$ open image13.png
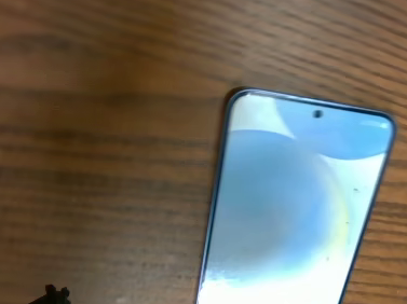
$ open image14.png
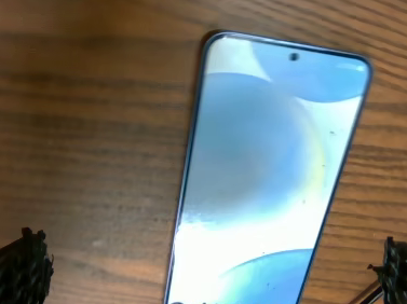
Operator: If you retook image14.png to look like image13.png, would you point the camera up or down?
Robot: up
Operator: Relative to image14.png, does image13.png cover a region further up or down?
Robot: up
